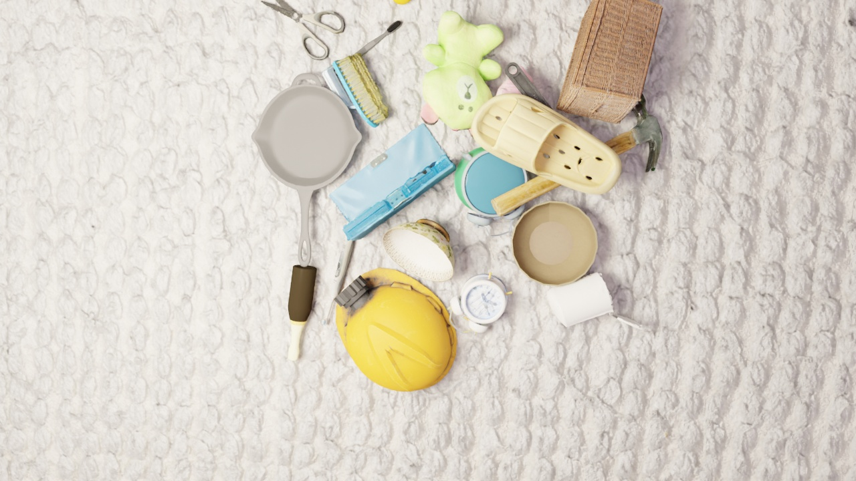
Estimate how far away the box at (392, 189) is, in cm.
111.1
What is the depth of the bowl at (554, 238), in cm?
111.2
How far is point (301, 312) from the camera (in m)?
1.15
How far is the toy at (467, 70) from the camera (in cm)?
108.0
